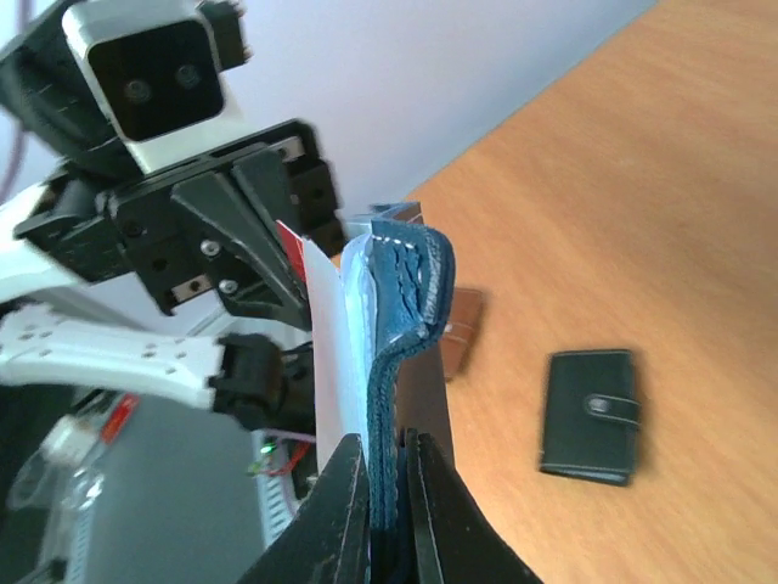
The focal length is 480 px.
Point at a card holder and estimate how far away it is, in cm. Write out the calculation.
Position in the image: (592, 408)
Edges: (586, 478), (599, 351)
Apparent size = sqrt((599 - 586)**2 + (478 - 351)**2) = 128 px
True size ~ 10.6 cm
Distance = focal length * true size / apparent size = 480 * 10.6 / 128 = 39.8 cm
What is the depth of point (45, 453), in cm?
74.3
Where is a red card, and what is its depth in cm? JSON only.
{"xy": [287, 242], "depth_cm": 16.8}
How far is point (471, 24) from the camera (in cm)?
65.1
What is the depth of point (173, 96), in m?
0.174
